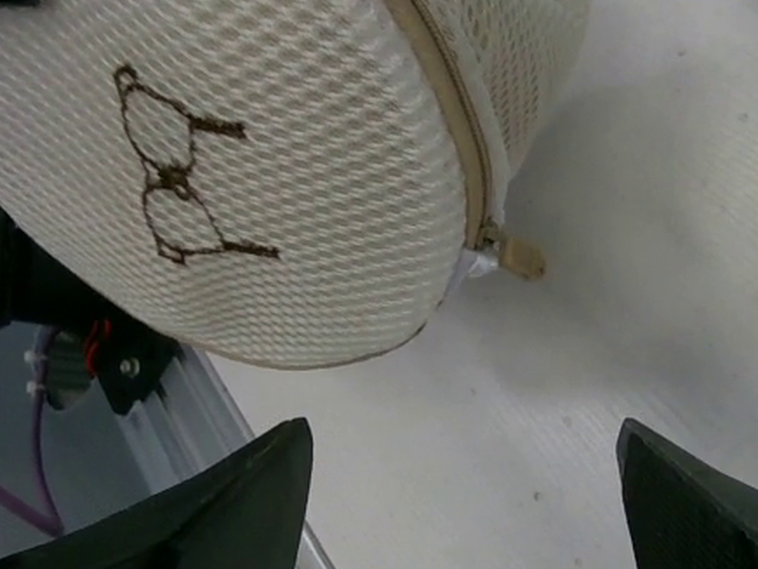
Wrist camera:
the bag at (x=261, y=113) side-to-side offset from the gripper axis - 4.3 centimeters to the left
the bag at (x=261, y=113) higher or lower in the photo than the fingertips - higher
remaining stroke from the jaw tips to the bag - 5.0 centimeters
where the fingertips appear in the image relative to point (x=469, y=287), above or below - below
